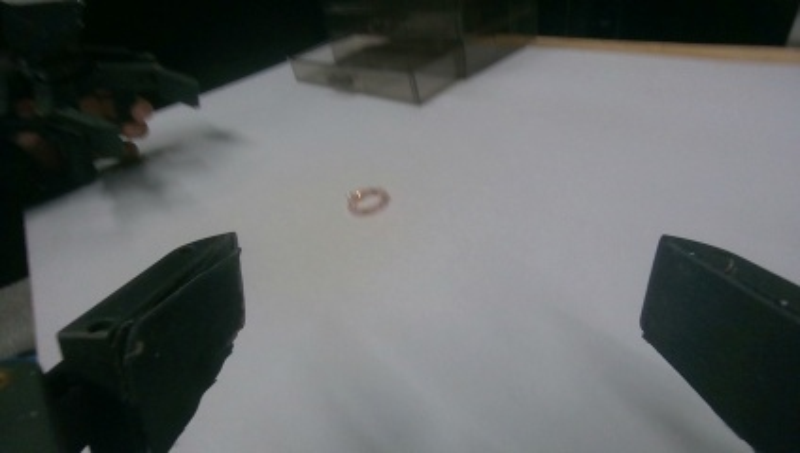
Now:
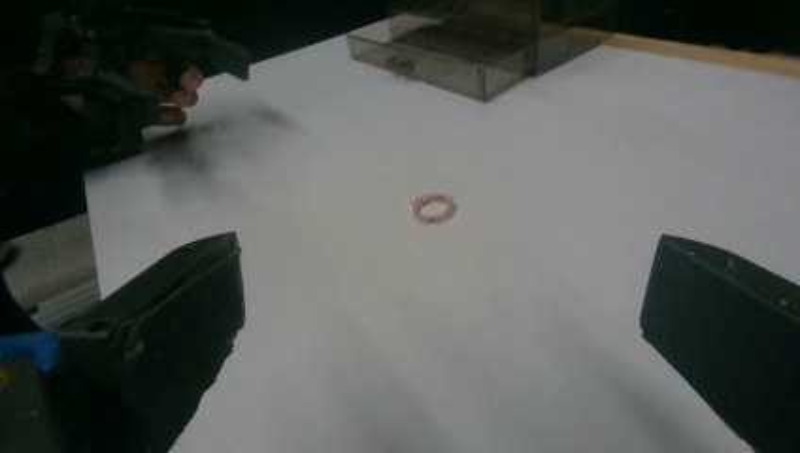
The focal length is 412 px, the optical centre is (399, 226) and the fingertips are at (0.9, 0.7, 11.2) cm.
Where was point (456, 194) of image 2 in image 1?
[389, 187]
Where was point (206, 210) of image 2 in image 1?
[160, 224]
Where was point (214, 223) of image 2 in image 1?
[169, 235]
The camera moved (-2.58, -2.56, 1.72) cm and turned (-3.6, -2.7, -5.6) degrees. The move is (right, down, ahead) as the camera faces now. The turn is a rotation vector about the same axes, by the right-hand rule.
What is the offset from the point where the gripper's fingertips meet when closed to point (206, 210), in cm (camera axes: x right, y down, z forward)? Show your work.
Match in image 1: (160, 224)
Lens distortion: small
With the camera's turn undone = (160, 224) rotated by (3.6, 2.7, 5.6) degrees = (187, 177)
Parallax in y = 177 - 210 = -33 px
Pixels from centre = 177 - 226 = -49 px
Depth = (focal length · move down - pixels from centre · move ahead) / parallax = (412 · (-2.56) - (-49) · 1.72) / (-33) = (-1054.72 - (-84.28)) / (-33) = -970.44 / (-33) = 29.4 cm
Right of the camera = (x - centre x) · depth / focal length = (206 - 399) · 29.4 / 412 = -13.8 cm
Down from the camera = (y - centre y) · depth / focal length = (210 - 226) · 29.4 / 412 = -1.1 cm
From the fingertips = (right, down, depth) - fingertips = (-13.8, -1.1, 29.4) - (0.9, 0.7, 11.2) = (-14.7, -1.8, 18.2) cm
Between the fingers? no
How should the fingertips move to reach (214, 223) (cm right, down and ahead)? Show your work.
Match in image 1: (169, 235)
Lens distortion: small
With the camera's turn undone = (169, 235) rotated by (3.6, 2.7, 5.6) degrees = (195, 188)
Parallax in y = 188 - 223 = -35 px
Pixels from centre = 188 - 226 = -38 px
Depth = (focal length · move down - pixels from centre · move ahead) / parallax = (412 · (-2.56) - (-38) · 1.72) / (-35) = (-1054.72 - (-65.36)) / (-35) = -989.36 / (-35) = 28.3 cm
Right of the camera = (x - centre x) · depth / focal length = (214 - 399) · 28.3 / 412 = -12.7 cm
Down from the camera = (y - centre y) · depth / focal length = (223 - 226) · 28.3 / 412 = -0.2 cm
From the fingertips = (right, down, depth) - fingertips = (-12.7, -0.2, 28.3) - (0.9, 0.7, 11.2) = (-13.6, -0.9, 17.1) cm
Between the fingers? no
